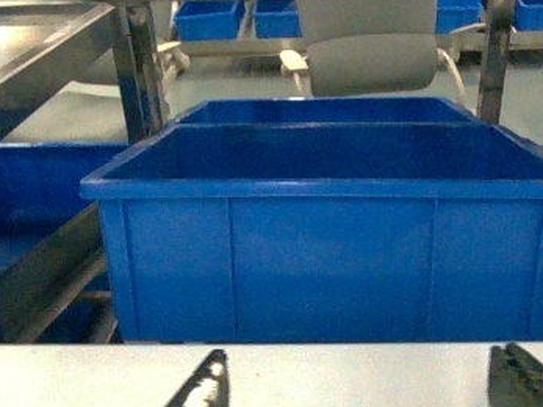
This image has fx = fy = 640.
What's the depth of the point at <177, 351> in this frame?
0.539 meters
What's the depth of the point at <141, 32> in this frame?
1.167 meters
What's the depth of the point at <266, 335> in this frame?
0.616 meters
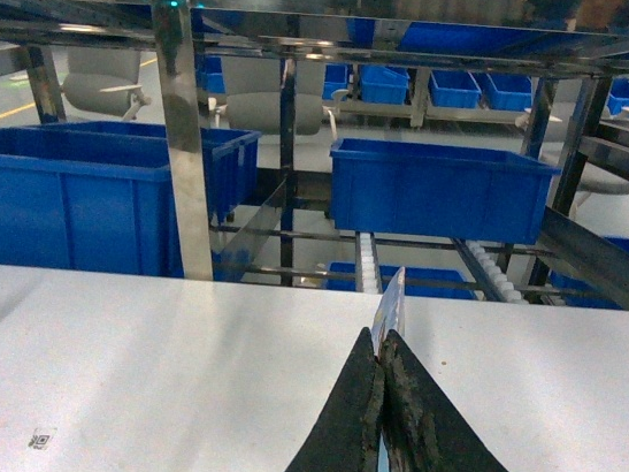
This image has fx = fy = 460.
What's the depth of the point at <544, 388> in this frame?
0.435 meters
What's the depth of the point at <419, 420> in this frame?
0.071 meters
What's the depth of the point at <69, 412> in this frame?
0.407 meters
